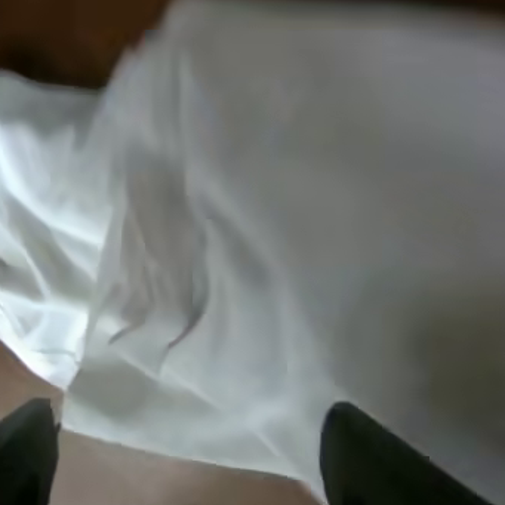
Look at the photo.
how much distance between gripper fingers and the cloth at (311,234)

8.7 centimeters.

